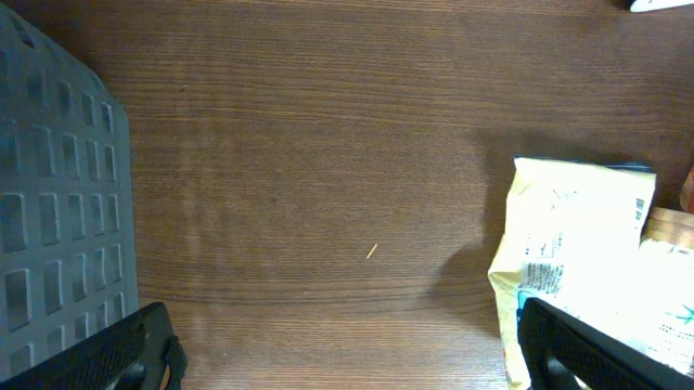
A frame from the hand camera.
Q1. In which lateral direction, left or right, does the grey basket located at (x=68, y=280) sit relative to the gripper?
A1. It's left for the grey basket.

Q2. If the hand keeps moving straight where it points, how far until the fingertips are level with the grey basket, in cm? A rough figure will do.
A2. Close to 9 cm.

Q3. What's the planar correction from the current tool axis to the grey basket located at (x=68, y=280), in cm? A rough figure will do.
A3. Move 16 cm left and 6 cm down.

